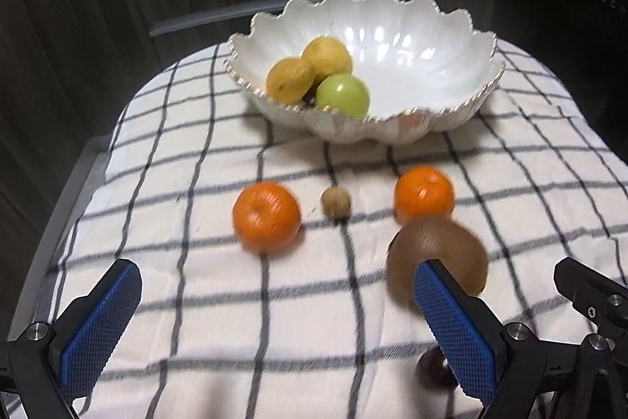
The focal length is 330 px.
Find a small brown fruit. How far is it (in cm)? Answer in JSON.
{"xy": [335, 203], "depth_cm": 23.4}
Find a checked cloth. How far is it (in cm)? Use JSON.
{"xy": [227, 313], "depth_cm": 20.0}
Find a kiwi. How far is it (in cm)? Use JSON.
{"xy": [443, 238], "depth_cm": 16.3}
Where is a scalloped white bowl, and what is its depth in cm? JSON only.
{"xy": [443, 119], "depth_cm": 23.1}
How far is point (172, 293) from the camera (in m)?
0.215
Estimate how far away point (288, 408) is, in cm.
15.0
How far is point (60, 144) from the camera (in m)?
0.931
